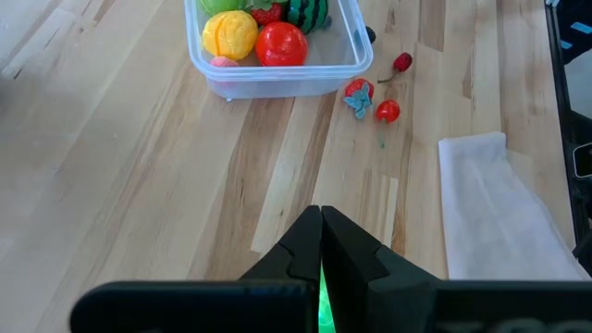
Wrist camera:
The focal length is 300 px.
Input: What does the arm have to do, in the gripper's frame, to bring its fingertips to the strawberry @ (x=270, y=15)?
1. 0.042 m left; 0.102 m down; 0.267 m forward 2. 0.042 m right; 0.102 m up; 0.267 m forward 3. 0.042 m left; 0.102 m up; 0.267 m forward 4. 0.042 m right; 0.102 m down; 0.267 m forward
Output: 3.
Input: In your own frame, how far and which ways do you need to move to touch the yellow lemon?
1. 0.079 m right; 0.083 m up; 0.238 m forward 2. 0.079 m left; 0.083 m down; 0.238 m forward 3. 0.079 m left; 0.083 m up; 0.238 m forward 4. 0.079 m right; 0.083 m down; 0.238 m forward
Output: 3.
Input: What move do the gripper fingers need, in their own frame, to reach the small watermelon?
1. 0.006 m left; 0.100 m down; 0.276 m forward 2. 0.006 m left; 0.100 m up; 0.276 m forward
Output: 2.
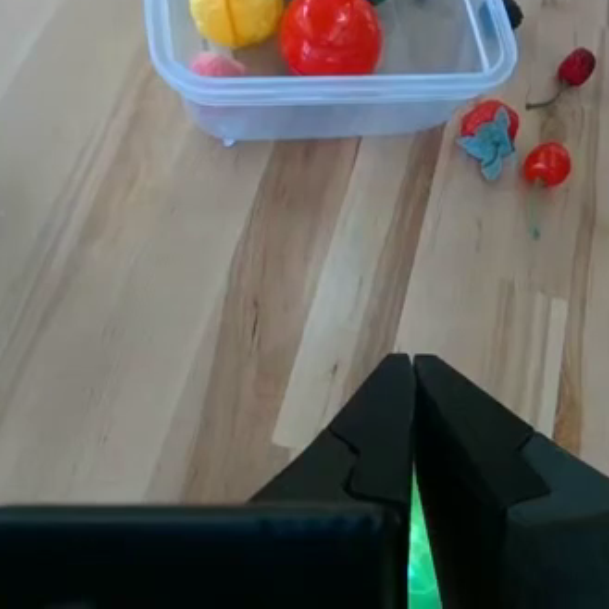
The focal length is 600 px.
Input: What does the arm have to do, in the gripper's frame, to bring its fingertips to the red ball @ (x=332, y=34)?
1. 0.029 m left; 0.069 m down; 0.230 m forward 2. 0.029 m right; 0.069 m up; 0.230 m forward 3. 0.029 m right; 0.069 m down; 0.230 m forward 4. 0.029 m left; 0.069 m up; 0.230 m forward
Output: 4.
